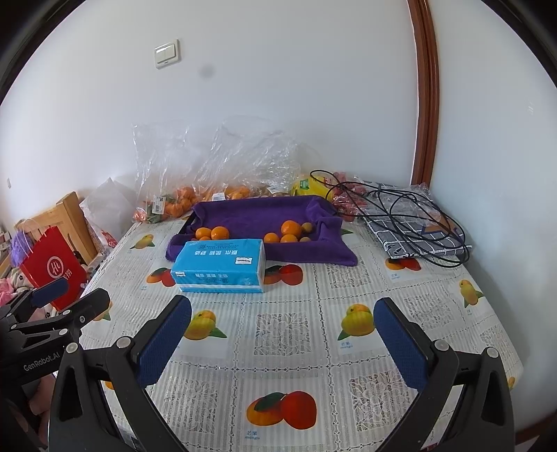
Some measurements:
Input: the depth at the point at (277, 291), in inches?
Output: 14.1
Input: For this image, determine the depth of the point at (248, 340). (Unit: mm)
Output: 281
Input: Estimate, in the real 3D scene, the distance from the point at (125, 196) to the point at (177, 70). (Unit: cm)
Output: 52.7
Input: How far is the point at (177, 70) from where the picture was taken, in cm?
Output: 45.6
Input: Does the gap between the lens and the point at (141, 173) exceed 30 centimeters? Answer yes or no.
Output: Yes.
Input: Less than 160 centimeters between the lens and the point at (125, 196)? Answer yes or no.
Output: Yes.
